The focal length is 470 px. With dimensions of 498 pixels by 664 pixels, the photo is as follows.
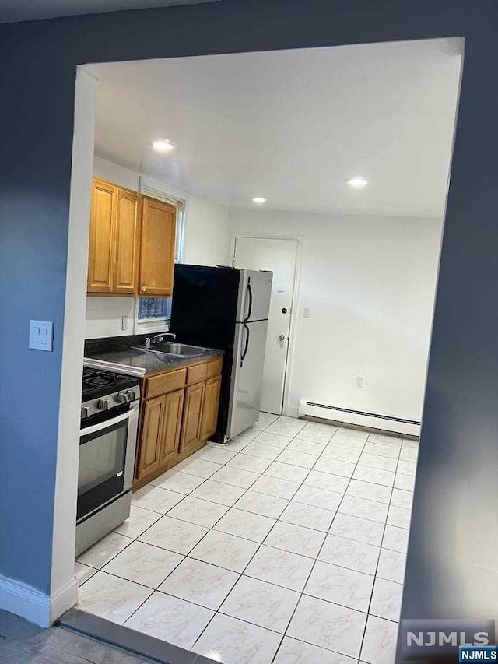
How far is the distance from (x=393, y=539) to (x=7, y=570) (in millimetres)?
2137

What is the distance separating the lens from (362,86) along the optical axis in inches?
72.4

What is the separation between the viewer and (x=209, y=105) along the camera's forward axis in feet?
7.17

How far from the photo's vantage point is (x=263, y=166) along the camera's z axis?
326 centimetres

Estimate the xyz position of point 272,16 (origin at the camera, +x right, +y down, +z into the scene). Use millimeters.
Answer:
(78, -1040, 1562)

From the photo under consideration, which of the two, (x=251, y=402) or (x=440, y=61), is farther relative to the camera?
(x=251, y=402)

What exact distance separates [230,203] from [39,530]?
12.5 ft

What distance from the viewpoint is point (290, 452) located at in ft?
14.1

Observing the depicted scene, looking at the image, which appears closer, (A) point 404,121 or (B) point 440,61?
(B) point 440,61

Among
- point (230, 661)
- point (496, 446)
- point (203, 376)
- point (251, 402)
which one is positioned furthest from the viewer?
point (251, 402)

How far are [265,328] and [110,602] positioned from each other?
306 centimetres

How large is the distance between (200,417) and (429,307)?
2600 millimetres

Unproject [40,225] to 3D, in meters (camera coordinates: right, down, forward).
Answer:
(-0.85, -0.43, 1.92)

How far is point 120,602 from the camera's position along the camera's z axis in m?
2.15

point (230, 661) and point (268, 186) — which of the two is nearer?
point (230, 661)

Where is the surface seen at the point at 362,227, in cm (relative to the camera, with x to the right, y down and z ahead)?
(119, -110, 499)

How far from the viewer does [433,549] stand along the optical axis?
5.00 feet

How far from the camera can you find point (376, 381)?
16.6 ft

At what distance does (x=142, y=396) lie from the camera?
3.10 meters

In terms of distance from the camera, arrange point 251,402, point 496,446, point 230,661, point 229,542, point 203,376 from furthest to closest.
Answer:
point 251,402
point 203,376
point 229,542
point 230,661
point 496,446

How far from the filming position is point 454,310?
1458 millimetres

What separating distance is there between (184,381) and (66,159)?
2.05 metres

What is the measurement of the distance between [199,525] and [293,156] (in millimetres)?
2346
